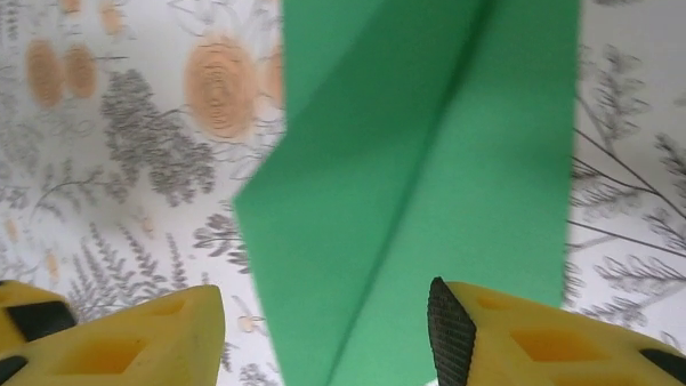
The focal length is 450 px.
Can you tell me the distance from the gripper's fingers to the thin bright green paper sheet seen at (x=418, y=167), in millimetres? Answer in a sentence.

I estimate 60mm.

